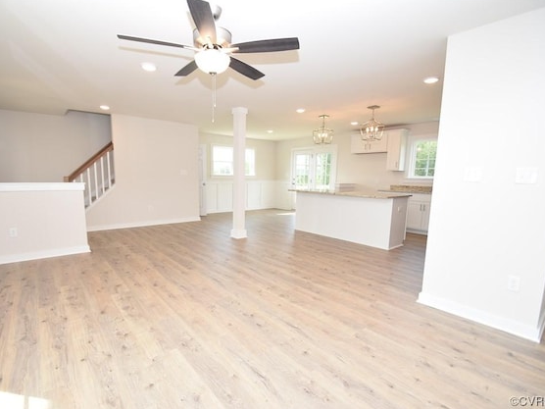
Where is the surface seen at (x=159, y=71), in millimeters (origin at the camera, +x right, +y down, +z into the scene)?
(-1348, -1576, 3027)

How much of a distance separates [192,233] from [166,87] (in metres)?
2.80

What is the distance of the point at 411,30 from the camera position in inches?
88.4

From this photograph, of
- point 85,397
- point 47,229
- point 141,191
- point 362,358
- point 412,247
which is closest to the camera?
point 85,397

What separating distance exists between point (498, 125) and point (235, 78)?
2671 mm

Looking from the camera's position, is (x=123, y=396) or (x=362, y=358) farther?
(x=362, y=358)

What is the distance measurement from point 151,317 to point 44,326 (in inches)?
31.8

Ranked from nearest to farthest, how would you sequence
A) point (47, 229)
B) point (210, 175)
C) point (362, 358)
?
point (362, 358), point (47, 229), point (210, 175)

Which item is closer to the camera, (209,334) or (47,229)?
(209,334)

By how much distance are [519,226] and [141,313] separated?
10.4ft

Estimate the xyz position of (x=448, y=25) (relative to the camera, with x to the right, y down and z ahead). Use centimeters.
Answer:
(138, -142, 217)

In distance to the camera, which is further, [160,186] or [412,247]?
[160,186]

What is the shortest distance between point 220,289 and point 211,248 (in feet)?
5.18

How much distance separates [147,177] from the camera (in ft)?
19.1

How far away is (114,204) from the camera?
17.8 feet

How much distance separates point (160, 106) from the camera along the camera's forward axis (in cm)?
463

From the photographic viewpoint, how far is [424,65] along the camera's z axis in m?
2.92

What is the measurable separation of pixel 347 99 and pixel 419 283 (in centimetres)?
283

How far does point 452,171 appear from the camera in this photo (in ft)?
7.95

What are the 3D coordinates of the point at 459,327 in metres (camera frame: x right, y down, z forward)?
(1.53, 1.01, 2.28)

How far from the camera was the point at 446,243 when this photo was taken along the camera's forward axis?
2.50 m

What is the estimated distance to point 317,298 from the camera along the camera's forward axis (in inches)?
105

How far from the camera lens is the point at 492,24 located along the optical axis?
7.10ft
